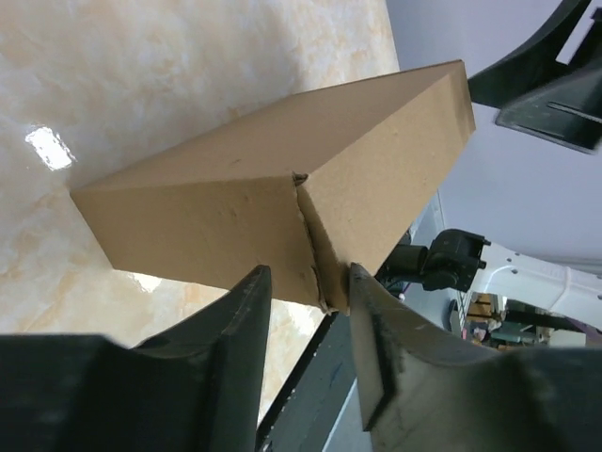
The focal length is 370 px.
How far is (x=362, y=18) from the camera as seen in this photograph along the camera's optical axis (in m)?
0.54

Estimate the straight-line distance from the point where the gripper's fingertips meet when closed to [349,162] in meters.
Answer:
0.05

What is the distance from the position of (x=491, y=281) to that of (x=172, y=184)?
48.2 cm

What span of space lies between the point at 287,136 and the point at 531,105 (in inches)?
7.49

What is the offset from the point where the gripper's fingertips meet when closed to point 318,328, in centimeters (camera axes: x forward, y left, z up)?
(33.0, -1.5, -11.3)

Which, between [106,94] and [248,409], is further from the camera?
[106,94]

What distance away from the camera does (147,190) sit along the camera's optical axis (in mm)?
184

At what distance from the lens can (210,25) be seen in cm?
31.5

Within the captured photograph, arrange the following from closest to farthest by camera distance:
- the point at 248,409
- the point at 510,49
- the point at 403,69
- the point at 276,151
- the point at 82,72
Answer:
the point at 248,409 → the point at 276,151 → the point at 82,72 → the point at 510,49 → the point at 403,69

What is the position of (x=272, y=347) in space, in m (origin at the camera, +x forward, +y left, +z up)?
(0.400, 0.037, -0.132)

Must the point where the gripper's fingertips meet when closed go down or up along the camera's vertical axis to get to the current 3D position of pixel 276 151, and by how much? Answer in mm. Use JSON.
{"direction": "up", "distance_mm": 55}

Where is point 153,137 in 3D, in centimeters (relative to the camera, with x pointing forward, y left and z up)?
(27.6, 11.5, 6.8)

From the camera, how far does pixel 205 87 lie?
0.31 meters

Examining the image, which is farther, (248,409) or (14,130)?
(14,130)

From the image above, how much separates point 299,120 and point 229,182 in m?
0.11

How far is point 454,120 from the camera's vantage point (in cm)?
26.8

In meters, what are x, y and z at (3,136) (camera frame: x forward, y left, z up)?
(0.202, 0.169, 0.050)

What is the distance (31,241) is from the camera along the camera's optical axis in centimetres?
21.5

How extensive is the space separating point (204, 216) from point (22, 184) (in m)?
0.13

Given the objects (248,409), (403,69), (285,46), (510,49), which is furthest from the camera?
(403,69)

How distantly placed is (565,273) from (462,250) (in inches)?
5.27

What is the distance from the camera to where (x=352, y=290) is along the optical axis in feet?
0.37

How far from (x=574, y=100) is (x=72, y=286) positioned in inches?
14.55

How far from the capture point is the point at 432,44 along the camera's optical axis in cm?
66.6

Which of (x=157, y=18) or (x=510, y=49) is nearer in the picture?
(x=157, y=18)

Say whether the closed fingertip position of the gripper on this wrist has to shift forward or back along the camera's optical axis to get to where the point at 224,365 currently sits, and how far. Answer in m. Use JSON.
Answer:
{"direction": "back", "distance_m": 0.082}

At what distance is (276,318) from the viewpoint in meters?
0.40
